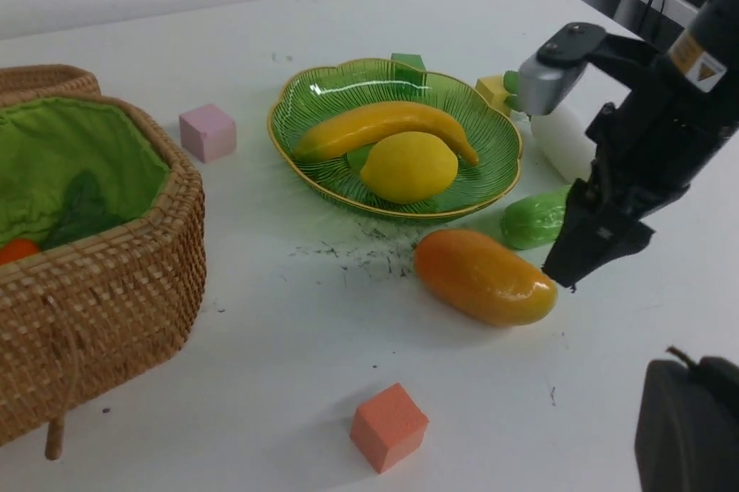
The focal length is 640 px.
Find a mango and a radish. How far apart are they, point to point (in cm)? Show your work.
Mango: pixel (484, 278), depth ≈ 49.7 cm
Radish: pixel (564, 138), depth ≈ 67.0 cm
Offset across the image ≈ 16.6 cm
Depth offset = 67.0 − 49.7 = 17.3 cm
Total distance = √(offset across the image² + depth offset²) = √(16.6² + 17.3²) = 24.0 cm
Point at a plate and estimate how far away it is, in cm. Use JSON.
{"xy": [311, 99], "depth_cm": 66.2}
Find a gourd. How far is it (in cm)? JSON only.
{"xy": [536, 217], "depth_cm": 58.4}
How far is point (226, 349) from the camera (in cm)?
46.0
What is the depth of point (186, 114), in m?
0.584
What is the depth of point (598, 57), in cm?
38.6
